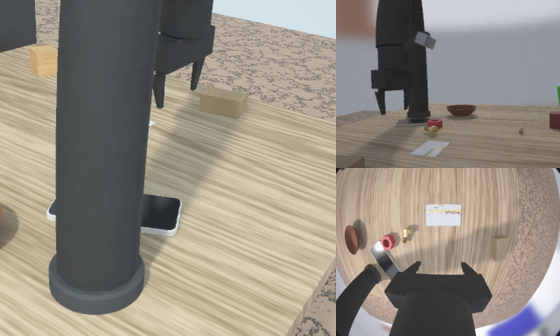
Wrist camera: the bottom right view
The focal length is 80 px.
depth to the phone near x=384, y=260 ... 0.222 m
the box near x=499, y=248 z-depth ... 0.201 m
the nut near x=385, y=242 camera distance ... 0.201 m
the bolt near x=406, y=234 depth ... 0.189 m
farther object (the point at x=500, y=266 | the card near x=443, y=214) ... the point at x=500, y=266
range to the point at x=437, y=266 ... 0.247 m
the bowl near x=353, y=239 z distance from camera ... 0.186 m
depth reading for the point at x=504, y=250 ... 0.205 m
